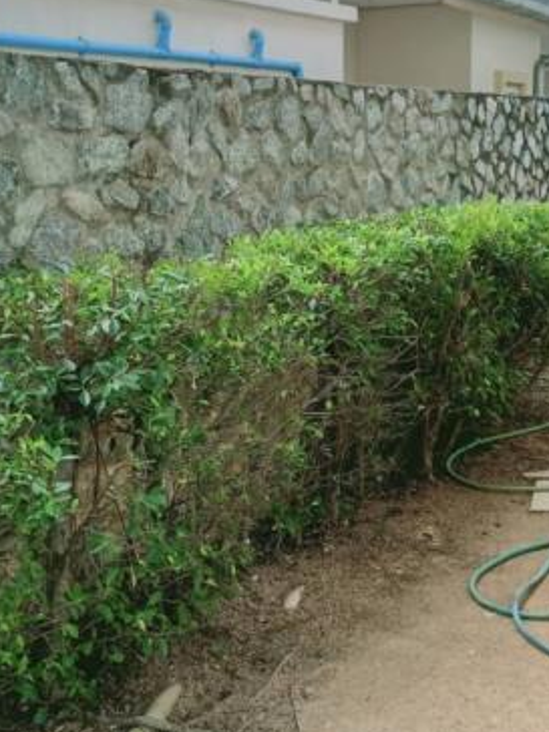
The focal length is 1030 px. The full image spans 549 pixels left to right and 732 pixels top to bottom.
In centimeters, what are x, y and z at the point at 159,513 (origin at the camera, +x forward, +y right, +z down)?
(311, -34, 44)

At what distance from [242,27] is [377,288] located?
2.76 meters

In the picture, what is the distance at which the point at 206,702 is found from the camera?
126 inches

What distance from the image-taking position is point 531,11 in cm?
1017

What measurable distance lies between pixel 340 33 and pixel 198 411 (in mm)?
4971

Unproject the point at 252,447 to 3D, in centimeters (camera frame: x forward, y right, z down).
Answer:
(357, -8, 28)

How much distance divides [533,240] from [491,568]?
8.14ft

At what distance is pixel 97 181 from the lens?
4301mm

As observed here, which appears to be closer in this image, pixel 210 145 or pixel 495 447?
pixel 210 145

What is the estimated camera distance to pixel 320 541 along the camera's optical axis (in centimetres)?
445

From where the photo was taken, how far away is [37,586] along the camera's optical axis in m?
2.62

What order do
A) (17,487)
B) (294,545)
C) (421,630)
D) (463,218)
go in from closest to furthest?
(17,487) → (421,630) → (294,545) → (463,218)

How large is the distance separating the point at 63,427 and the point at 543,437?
3970 mm

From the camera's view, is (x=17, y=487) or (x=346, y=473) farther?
(x=346, y=473)

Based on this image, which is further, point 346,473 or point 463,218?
point 463,218

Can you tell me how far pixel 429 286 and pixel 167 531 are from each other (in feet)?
7.05

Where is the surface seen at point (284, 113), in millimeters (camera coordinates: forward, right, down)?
(5595, 55, -1387)

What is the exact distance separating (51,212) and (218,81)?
4.52 ft

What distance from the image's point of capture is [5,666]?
2.81 m

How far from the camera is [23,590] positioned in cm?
250

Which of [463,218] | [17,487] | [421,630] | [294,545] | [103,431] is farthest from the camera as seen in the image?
[463,218]

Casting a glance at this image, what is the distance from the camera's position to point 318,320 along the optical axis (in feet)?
13.4

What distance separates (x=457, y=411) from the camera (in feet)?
17.8
